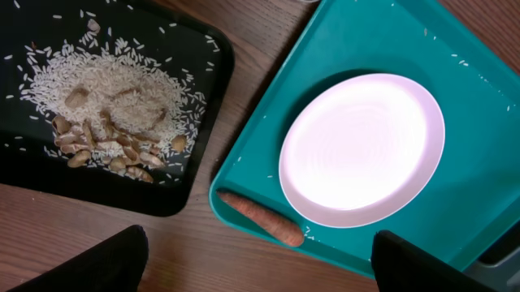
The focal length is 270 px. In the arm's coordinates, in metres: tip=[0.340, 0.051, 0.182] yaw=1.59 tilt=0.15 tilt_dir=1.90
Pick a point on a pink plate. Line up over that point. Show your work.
Pink plate: pixel (363, 143)
Spot straight below the gripper: (234, 105)
Gap right in the image ≈ 0.143 m
Gap up in the image ≈ -0.045 m
Image right, in the arm's axes = (cos(yaw), sin(yaw)) = (cos(1.59), sin(1.59)) = (-0.019, 1.000)
Image up, in the arm's axes = (-sin(yaw), cos(yaw)) = (-1.000, -0.019)
Move = gap right · image right + gap up · image up = 0.143 · (-0.019, 1.000) + (-0.045) · (-1.000, -0.019) = (0.042, 0.144) m
Target = tip + move = (0.340, 0.051) + (0.042, 0.144) = (0.382, 0.195) m
Distance to move = √(0.042² + 0.144²) = 0.150 m
Already lined up (within 0.02 m)? 0.150 ≥ 0.02, so no
